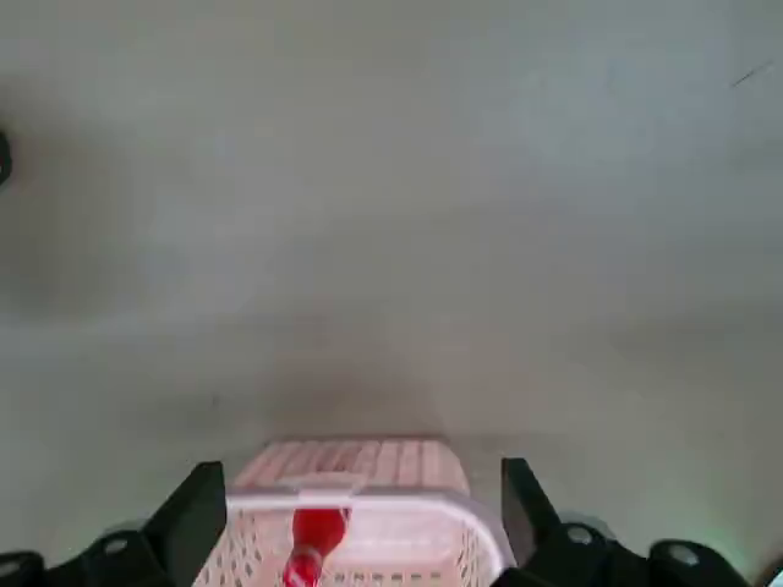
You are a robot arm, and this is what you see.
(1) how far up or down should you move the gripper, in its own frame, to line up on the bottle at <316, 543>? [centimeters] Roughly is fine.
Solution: 19 centimeters down
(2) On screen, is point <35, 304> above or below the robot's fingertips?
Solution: above
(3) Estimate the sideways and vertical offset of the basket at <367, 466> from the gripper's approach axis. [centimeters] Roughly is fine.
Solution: 2 centimeters to the left, 15 centimeters down
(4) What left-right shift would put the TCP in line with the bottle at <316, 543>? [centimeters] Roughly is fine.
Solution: 6 centimeters to the left
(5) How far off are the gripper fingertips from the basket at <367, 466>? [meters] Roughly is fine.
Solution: ~0.32 meters
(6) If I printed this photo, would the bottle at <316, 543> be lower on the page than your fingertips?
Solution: yes
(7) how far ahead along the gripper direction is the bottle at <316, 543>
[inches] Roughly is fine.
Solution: ~9 inches
